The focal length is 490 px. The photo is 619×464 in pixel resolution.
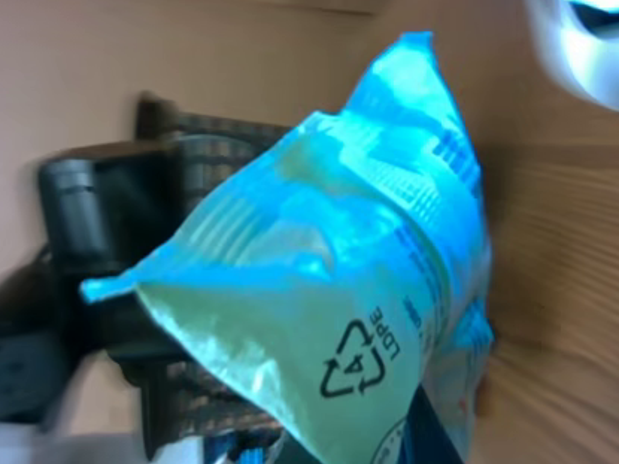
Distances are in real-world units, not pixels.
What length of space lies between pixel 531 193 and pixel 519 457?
0.128 m

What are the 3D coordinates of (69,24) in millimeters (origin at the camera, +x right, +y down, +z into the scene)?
(-368, -321, 786)

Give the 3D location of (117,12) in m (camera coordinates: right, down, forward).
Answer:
(-0.292, -0.337, 0.771)

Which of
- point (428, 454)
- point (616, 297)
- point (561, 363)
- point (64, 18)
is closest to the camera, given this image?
point (428, 454)

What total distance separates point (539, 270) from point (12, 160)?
898 mm

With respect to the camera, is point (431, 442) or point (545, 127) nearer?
point (431, 442)

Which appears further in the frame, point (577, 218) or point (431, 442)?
point (577, 218)

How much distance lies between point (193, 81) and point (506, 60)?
2.148 feet

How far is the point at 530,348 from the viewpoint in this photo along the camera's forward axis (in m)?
0.213

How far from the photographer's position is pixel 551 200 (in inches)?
7.64

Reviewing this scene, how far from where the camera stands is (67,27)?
31.04 inches

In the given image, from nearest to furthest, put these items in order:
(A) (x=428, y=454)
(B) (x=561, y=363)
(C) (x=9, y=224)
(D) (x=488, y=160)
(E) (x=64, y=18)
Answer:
(A) (x=428, y=454) < (B) (x=561, y=363) < (D) (x=488, y=160) < (E) (x=64, y=18) < (C) (x=9, y=224)

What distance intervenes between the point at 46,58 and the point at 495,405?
843 millimetres

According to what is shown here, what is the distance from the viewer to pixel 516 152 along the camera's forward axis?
0.220 metres

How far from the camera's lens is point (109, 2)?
2.516 feet

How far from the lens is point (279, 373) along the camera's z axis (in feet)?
0.249

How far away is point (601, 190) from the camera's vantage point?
0.536 ft

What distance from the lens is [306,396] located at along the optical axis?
0.075 meters

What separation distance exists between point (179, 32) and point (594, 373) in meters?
0.768

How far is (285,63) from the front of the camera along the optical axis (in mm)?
774

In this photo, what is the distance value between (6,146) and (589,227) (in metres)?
0.926

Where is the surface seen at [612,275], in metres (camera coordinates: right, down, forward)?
(0.107, 0.015, 0.160)

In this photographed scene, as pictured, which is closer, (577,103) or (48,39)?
(577,103)
